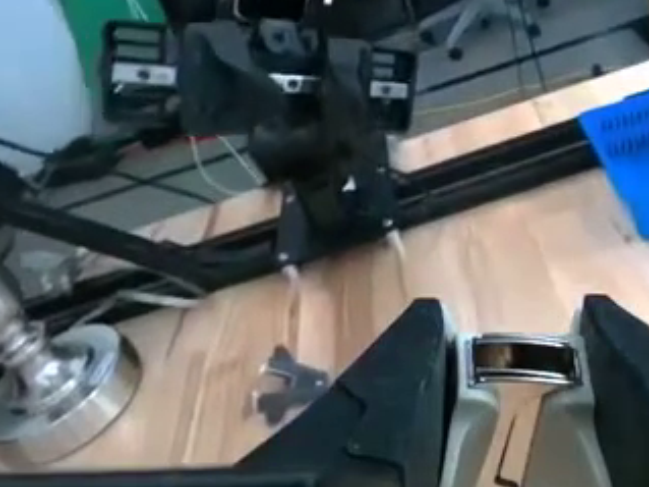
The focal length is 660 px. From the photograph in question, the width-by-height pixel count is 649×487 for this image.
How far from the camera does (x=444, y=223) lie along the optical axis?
2.108 ft

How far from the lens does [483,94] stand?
278.6cm

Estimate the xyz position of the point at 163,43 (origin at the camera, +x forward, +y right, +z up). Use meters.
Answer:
(0.379, -0.087, 0.111)

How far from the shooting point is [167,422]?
577mm

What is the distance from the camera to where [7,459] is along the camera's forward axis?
613 mm

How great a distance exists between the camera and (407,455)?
0.06 meters

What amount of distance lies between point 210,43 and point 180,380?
34.9 centimetres

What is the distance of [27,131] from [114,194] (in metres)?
0.77

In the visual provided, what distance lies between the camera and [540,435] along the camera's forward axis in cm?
9.0

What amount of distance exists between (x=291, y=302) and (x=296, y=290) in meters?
0.02

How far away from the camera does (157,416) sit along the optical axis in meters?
0.59

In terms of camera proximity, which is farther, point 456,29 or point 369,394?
point 456,29

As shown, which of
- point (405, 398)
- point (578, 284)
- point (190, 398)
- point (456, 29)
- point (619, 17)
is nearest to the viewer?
point (405, 398)

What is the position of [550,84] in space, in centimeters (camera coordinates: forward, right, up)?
(263.8, 95.5, 67.6)

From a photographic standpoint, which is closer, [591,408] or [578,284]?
[591,408]

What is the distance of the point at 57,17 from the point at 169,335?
3266 millimetres

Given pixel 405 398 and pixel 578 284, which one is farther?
pixel 578 284

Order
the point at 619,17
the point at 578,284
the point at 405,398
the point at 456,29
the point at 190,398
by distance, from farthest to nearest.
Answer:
the point at 456,29 → the point at 619,17 → the point at 190,398 → the point at 578,284 → the point at 405,398

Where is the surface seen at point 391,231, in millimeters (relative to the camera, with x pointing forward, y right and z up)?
(650, 68, 12)

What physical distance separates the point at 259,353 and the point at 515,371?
524 mm

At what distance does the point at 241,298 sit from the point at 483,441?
0.59m

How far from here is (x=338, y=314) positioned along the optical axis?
0.59m

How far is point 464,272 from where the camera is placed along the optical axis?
0.57m
